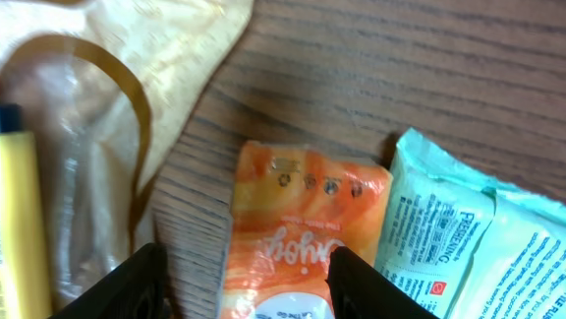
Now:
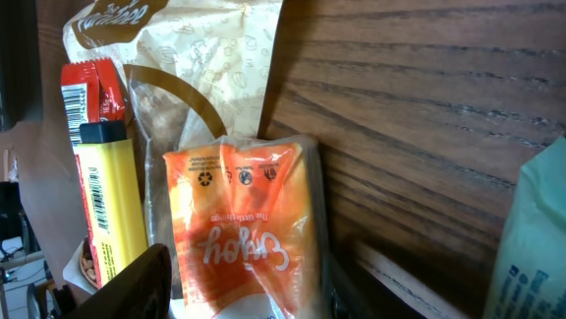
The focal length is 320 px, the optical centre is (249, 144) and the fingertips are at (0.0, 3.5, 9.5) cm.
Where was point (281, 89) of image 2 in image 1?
[208, 87]
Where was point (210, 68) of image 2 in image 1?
[160, 58]
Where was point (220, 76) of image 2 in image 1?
[165, 67]
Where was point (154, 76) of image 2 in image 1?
[97, 55]
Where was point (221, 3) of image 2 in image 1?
out of view
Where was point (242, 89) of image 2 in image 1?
[182, 83]
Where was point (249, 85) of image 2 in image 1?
[190, 80]
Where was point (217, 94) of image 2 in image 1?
[155, 85]
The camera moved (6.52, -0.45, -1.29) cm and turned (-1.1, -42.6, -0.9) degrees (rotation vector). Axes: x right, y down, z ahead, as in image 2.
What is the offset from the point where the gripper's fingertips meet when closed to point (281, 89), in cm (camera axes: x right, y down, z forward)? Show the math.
Match in image 1: (208, 87)
Lens distortion: small
Corrected for the turn = (208, 87) rotated by (1.1, 42.6, 0.9) degrees = (477, 69)
Disparity in x = 477 - 281 = 196 px
Pixels from centre = 477 - 249 = 228 px
Depth = (focal length * move right - pixels from centre * move ahead) / disparity = (320 * 6.52 - 228 * (-1.29)) / 196 = (2086.4 - (-294.12)) / 196 = 2380.52 / 196 = 12.1 cm
Right of the camera = (x - centre x) * depth / focal length = (281 - 249) * 12.1 / 320 = 1.2 cm
Down from the camera = (y - centre y) * depth / focal length = (89 - 144) * 12.1 / 320 = -2.1 cm
From the fingertips = (right, down, depth) - fingertips = (1.2, -2.1, 12.1) - (0.0, 3.5, 9.5) = (1.2, -5.6, 2.6) cm
Between the fingers? no
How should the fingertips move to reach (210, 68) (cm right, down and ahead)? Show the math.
Match in image 1: (160, 58)
Lens distortion: small
Corrected for the turn = (160, 58) rotated by (1.1, 42.6, 0.9) degrees = (414, 44)
Disparity in x = 414 - 210 = 204 px
Pixels from centre = 414 - 249 = 165 px
Depth = (focal length * move right - pixels from centre * move ahead) / disparity = (320 * 6.52 - 165 * (-1.29)) / 204 = (2086.4 - (-212.85)) / 204 = 2299.25 / 204 = 11.3 cm
Right of the camera = (x - centre x) * depth / focal length = (210 - 249) * 11.3 / 320 = -1.4 cm
Down from the camera = (y - centre y) * depth / focal length = (68 - 144) * 11.3 / 320 = -2.7 cm
From the fingertips = (right, down, depth) - fingertips = (-1.4, -2.7, 11.3) - (0.0, 3.5, 9.5) = (-1.4, -6.2, 1.8) cm
Between the fingers? no
